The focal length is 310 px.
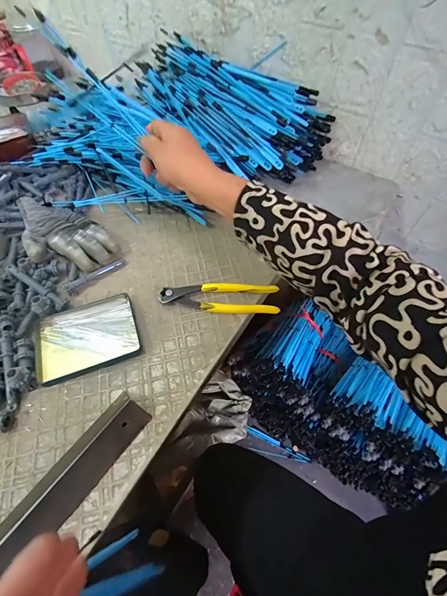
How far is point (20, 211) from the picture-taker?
499mm

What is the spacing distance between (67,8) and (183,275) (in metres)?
0.70

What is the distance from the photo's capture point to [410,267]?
0.27m

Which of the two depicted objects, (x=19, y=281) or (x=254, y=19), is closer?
(x=19, y=281)

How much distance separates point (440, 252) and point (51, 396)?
28.06 inches

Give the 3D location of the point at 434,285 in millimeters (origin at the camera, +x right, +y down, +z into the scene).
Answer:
(172, -10, 250)

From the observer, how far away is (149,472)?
964 mm

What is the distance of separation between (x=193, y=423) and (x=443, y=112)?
3.023ft

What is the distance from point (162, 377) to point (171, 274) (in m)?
0.16

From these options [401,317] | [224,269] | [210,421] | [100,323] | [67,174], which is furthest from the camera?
[210,421]

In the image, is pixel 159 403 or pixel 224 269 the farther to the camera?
pixel 224 269

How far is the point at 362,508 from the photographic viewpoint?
0.93 m

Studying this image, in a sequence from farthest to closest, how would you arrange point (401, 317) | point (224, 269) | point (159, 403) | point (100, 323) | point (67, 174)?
point (67, 174)
point (224, 269)
point (100, 323)
point (159, 403)
point (401, 317)

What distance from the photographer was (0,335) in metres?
0.38

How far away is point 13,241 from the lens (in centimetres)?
47.2

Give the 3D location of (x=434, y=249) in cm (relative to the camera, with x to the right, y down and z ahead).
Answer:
(42.1, -9.6, 61.1)

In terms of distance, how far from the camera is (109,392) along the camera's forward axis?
37.2 centimetres

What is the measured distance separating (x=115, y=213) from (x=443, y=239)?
2.018ft

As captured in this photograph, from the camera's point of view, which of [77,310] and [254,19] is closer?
[77,310]

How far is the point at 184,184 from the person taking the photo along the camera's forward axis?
0.35 m

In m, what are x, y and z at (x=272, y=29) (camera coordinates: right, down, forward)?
(0.080, -0.438, 0.501)

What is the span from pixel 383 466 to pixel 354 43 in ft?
2.76

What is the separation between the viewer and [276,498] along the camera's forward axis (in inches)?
18.98
